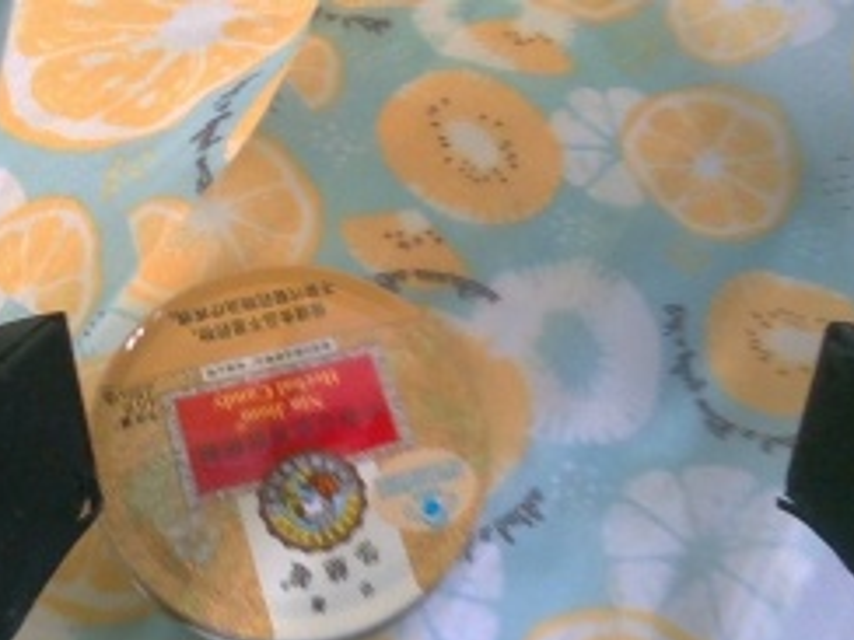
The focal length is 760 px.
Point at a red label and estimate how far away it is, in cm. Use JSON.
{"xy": [285, 417], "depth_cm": 13.4}
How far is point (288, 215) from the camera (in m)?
0.177
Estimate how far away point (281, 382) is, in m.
0.136
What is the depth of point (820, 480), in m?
0.084
